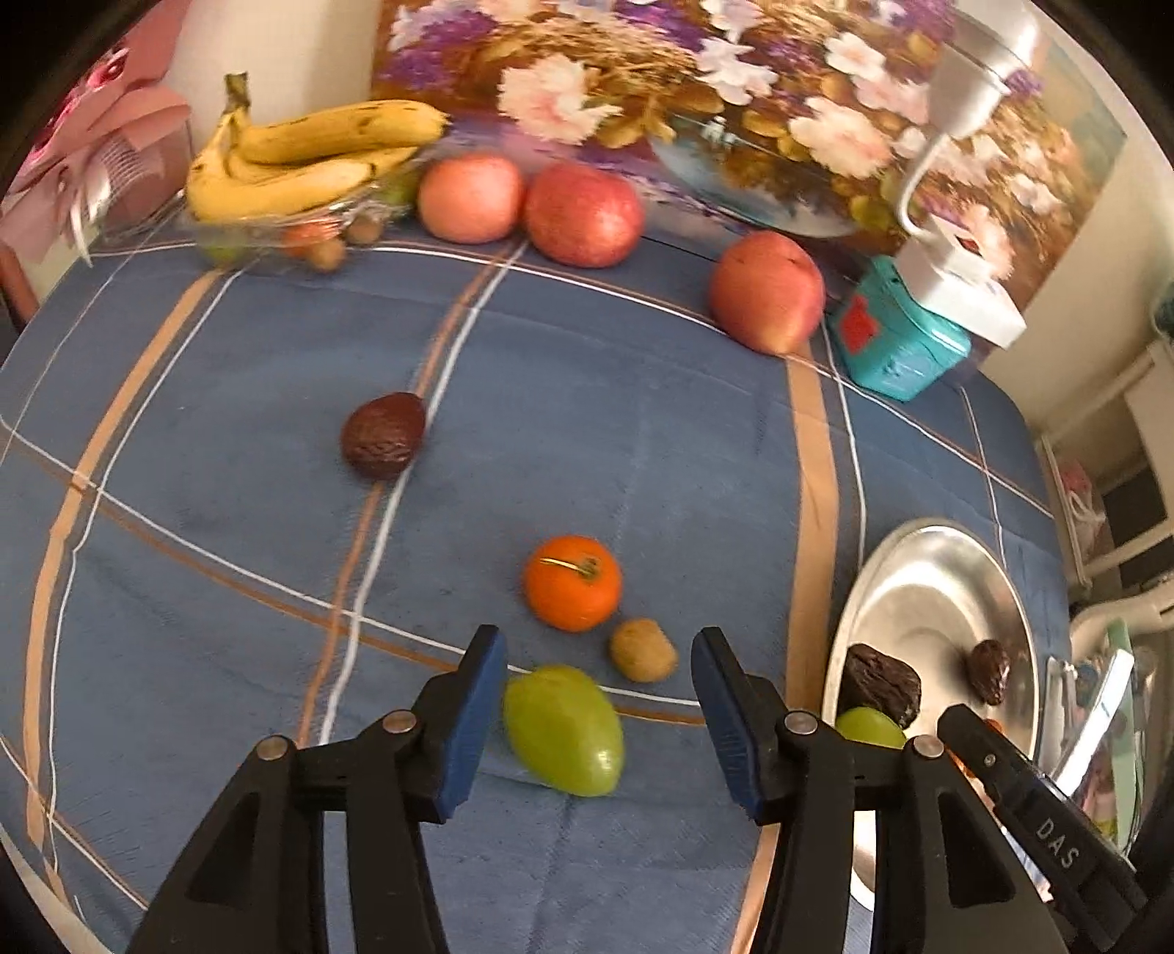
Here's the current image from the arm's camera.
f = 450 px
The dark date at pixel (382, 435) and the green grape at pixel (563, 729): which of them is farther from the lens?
The farther one is the dark date.

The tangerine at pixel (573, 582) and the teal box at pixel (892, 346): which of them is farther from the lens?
The farther one is the teal box.

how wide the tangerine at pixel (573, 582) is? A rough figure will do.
About 4 centimeters, judging by the image.

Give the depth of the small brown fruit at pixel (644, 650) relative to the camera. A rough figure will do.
It's roughly 16 centimeters from the lens.

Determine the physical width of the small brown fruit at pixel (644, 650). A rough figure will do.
I'd put it at 2 centimeters.

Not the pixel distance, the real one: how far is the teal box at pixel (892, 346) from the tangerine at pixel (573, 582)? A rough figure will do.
Roughly 26 centimeters in a straight line.

